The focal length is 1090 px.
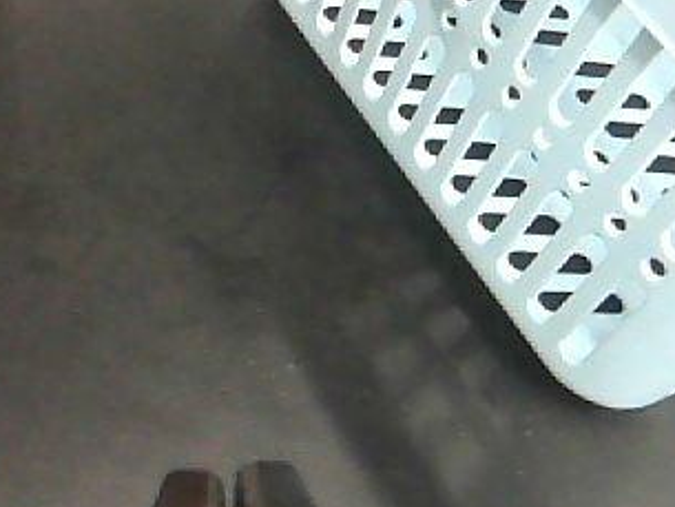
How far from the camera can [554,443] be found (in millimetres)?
361

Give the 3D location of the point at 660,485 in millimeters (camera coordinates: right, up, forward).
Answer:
(103, -75, 365)

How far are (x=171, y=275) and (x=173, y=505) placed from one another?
24.9cm

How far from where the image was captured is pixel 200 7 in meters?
0.421

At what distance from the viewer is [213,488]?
0.353ft

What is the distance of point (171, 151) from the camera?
0.375m

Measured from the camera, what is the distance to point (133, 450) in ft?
1.015

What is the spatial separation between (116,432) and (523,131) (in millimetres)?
149

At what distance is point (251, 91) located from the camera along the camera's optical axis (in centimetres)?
40.3

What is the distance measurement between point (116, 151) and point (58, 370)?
87 millimetres

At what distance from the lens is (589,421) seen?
14.59 inches

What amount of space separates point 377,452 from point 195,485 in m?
0.231

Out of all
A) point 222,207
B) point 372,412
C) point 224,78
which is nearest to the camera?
point 372,412

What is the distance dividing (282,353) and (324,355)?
14 mm

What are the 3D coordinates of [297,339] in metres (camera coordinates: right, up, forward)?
(-0.013, -0.028, 0.350)

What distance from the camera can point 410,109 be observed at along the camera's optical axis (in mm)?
403

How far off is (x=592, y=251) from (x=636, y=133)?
0.082m

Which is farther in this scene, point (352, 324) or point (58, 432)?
point (352, 324)

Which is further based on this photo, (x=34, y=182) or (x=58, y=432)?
(x=34, y=182)

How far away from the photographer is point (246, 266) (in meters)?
0.359

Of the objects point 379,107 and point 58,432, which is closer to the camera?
point 58,432

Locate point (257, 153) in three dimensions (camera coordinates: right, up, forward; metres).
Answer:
(-0.028, 0.035, 0.387)

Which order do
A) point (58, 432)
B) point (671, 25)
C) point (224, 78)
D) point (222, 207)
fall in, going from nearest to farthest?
point (671, 25), point (58, 432), point (222, 207), point (224, 78)
